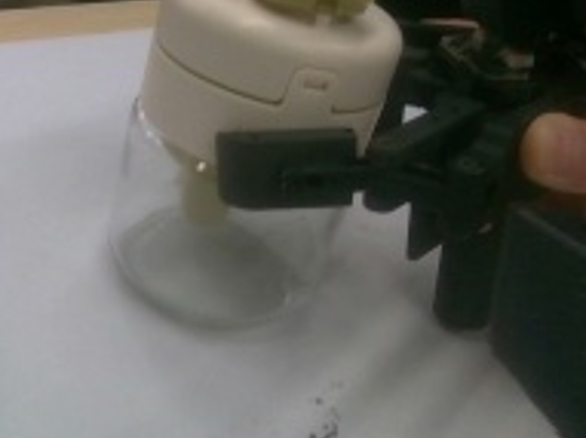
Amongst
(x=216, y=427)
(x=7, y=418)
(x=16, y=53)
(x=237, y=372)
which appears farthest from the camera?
(x=16, y=53)

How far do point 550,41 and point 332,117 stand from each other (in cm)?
7.2

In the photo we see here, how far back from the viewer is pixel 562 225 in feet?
0.31

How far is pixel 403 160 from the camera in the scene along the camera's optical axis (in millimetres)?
194

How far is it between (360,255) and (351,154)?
13.3cm

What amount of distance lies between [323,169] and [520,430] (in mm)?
134

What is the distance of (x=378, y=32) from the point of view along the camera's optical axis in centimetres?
20.5

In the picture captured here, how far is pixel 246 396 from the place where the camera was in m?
0.23

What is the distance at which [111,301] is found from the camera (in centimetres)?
24.2

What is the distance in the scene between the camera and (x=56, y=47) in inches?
16.02

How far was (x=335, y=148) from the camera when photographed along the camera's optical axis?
0.19 m

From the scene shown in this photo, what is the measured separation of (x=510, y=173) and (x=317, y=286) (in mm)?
112

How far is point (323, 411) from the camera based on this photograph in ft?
0.77

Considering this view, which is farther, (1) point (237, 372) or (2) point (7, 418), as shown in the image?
(1) point (237, 372)

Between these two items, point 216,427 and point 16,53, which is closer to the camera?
point 216,427

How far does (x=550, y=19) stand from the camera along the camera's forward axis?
21.4 centimetres

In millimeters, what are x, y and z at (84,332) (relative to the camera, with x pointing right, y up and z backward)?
(-72, -40, -224)

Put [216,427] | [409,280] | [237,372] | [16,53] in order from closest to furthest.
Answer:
[216,427] < [237,372] < [409,280] < [16,53]

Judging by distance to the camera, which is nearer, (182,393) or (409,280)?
(182,393)

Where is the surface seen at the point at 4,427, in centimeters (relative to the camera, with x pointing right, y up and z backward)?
(-8.4, -6.2, -18.5)

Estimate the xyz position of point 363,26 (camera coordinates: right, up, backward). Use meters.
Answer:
(0.020, 0.057, -0.204)

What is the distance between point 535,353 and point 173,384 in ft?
0.49
